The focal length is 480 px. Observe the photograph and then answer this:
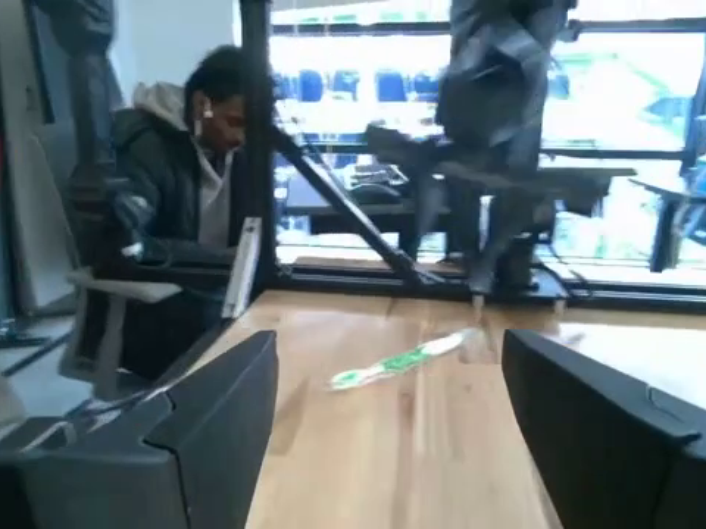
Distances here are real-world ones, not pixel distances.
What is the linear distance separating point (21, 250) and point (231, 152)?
6.136 ft

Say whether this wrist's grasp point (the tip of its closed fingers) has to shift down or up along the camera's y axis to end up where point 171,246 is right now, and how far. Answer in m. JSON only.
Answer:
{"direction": "up", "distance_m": 0.050}

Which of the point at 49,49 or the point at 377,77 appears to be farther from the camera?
the point at 377,77

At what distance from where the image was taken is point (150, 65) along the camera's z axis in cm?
302.5

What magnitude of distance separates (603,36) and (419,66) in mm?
1223

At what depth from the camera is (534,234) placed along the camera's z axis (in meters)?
0.640

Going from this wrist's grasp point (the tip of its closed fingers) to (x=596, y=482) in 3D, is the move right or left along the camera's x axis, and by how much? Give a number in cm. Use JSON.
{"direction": "right", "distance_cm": 2.7}

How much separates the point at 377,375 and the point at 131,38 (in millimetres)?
3247

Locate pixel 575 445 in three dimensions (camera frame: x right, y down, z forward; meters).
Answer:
(0.037, 0.030, 0.078)

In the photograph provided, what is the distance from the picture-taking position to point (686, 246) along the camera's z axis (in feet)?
8.920

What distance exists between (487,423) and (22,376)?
2.266 meters

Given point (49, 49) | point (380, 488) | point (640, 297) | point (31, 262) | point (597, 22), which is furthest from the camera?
point (597, 22)

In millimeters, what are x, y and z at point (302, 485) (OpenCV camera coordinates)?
(-35, 154, 331)

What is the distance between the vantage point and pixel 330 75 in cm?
337.5

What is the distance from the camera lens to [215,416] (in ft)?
0.223

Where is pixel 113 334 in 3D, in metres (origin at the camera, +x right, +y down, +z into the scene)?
(-0.580, 0.169, 1.149)

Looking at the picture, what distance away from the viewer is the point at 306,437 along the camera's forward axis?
0.382m

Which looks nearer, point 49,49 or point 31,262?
point 49,49

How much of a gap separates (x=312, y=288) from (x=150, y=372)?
2.086ft

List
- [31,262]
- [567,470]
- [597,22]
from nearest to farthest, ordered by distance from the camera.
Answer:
1. [567,470]
2. [31,262]
3. [597,22]

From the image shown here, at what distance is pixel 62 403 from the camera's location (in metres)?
1.839

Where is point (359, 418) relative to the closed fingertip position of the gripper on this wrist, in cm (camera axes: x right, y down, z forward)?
(-0.5, 11.3, 29.8)

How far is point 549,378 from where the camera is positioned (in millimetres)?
85

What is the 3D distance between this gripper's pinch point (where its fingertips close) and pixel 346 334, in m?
0.463

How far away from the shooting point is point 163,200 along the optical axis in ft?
3.789

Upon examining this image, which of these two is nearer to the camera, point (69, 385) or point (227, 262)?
point (227, 262)

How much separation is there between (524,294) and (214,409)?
631 mm
